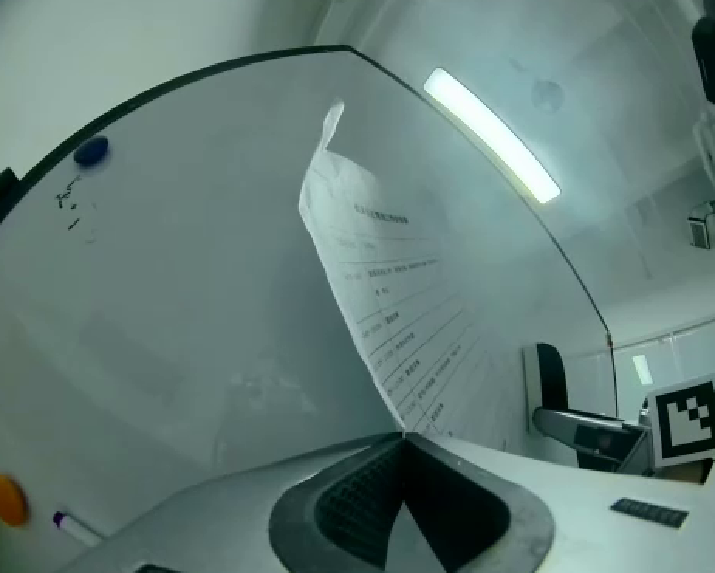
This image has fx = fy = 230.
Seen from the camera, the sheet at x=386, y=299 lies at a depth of 15.3 cm.
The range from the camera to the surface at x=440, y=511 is 5.9 cm.
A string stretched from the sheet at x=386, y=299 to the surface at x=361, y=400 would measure 6.6 cm.
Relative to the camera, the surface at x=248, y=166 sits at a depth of 14.9 cm.
